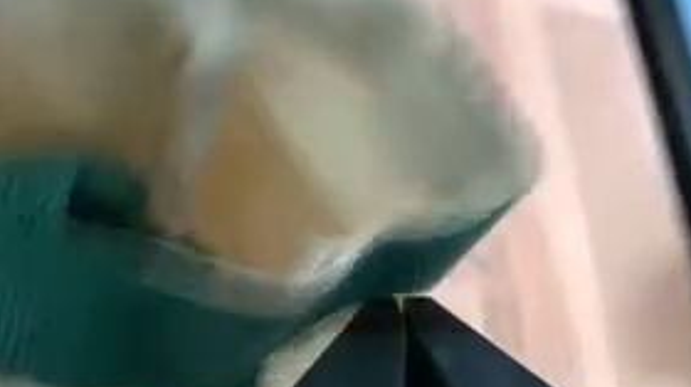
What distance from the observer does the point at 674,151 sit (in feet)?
1.09

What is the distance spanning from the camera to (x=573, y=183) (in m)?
0.31

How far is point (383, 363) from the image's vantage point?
8.3 cm

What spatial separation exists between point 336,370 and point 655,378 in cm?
22.8

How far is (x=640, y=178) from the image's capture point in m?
0.32

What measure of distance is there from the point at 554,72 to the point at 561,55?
1.1 cm

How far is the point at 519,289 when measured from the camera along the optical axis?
275mm

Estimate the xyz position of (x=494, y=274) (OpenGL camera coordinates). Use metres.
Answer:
(0.051, -0.028, -0.275)

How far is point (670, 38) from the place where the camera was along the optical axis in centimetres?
36.4

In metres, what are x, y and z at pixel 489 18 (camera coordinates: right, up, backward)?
(0.059, 0.073, -0.334)

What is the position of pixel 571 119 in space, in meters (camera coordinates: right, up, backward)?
(0.090, 0.030, -0.322)

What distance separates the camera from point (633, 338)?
281mm

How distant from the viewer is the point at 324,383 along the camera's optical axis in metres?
0.08

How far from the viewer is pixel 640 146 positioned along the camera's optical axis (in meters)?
0.33
